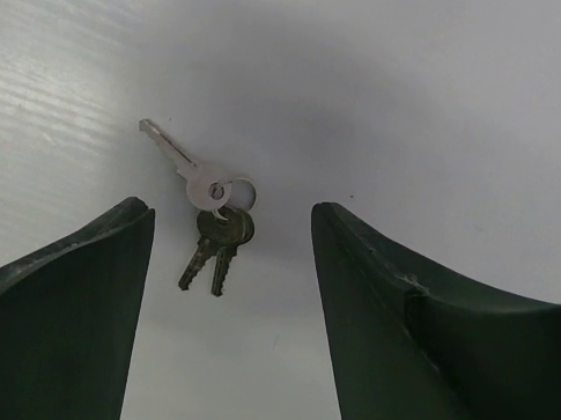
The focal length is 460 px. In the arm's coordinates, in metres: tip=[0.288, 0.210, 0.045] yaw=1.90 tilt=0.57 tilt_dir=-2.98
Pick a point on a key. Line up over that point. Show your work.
Key: at (207, 179)
Going straight down, the gripper lands at: (224, 174)
Offset right in the picture ≈ -0.007 m
Offset up in the picture ≈ -0.002 m
Picture right, in the arm's axes = (cos(yaw), sin(yaw)) = (cos(1.90), sin(1.90)) = (-0.323, 0.946)
Picture up, in the arm's axes = (-sin(yaw), cos(yaw)) = (-0.946, -0.323)
Move = offset right × picture right + offset up × picture up = -0.007 × (-0.323, 0.946) + (-0.002) × (-0.946, -0.323) = (0.004, -0.006) m
Goal = tip + move = (0.288, 0.210) + (0.004, -0.006) = (0.292, 0.204) m
Length of the move = √(0.004² + (-0.006)²) = 0.007 m
Lined up before the move (within 0.02 m)? 0.007 < 0.02, so yes
